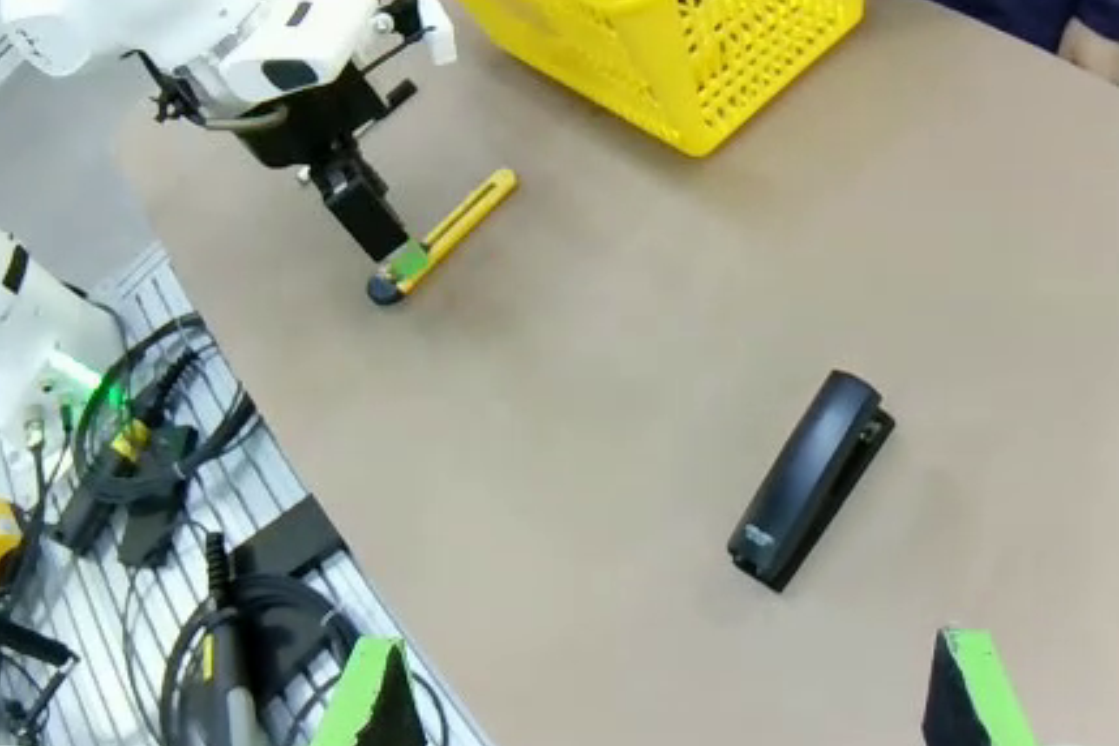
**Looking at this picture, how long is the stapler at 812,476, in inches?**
4.6 inches

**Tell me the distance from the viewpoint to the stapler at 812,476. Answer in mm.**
480 millimeters

